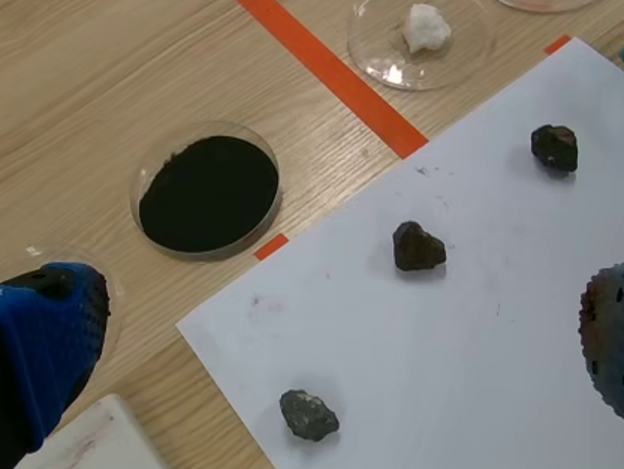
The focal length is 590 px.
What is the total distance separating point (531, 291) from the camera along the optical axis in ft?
0.999

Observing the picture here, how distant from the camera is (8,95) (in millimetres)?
407

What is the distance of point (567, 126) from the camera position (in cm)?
35.0

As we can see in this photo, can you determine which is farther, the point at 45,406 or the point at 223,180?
the point at 223,180

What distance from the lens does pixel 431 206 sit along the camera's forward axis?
33.4 centimetres

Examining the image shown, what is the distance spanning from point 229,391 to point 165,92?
0.681 feet

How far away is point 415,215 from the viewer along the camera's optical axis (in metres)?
0.332

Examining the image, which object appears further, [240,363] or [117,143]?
[117,143]

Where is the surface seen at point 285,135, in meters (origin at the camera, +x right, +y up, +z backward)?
(-0.017, 0.060, -0.367)

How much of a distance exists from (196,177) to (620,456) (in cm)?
26.6

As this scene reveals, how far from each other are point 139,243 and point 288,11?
194 millimetres

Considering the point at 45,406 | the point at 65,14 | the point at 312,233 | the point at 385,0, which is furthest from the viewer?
the point at 65,14

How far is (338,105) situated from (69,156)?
174 millimetres

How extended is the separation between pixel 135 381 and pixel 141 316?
0.036 metres

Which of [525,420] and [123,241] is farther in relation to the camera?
[123,241]

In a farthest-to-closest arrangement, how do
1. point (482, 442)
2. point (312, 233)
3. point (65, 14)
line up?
point (65, 14) > point (312, 233) > point (482, 442)

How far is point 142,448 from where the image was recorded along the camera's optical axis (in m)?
0.271

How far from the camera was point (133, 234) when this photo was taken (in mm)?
344

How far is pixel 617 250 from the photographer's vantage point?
0.311 metres

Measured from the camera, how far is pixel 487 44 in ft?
1.266

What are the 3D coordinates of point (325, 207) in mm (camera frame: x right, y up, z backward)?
(7, 15, -340)

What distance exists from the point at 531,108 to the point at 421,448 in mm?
211

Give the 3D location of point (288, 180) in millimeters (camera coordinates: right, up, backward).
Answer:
(-14, 31, -352)
